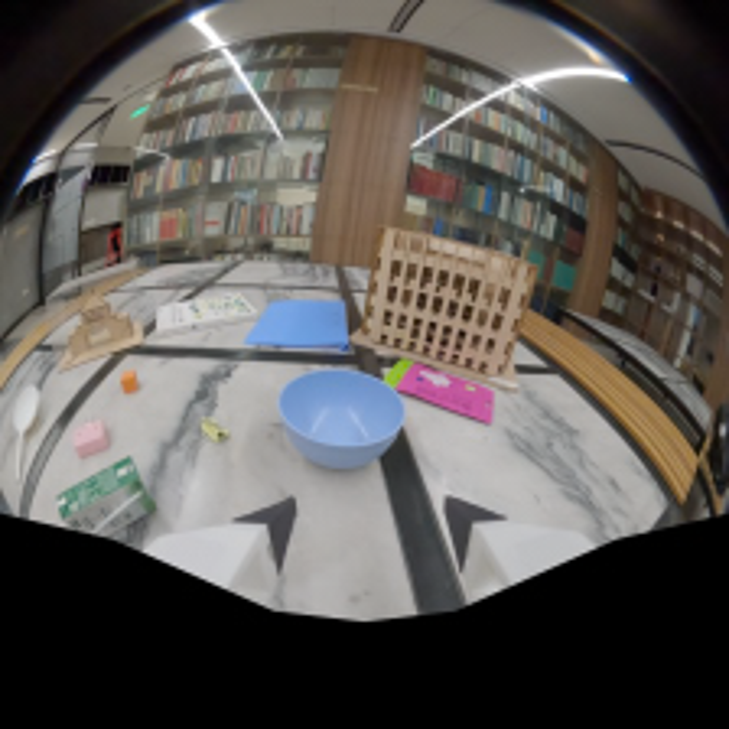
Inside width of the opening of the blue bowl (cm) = 14.0
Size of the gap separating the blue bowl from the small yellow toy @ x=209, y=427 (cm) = 8.0
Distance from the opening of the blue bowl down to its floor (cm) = 6.3
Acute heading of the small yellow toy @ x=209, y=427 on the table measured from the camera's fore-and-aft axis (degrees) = 68
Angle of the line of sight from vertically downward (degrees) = 62
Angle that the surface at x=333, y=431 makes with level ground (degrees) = 13
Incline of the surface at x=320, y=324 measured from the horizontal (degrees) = 5
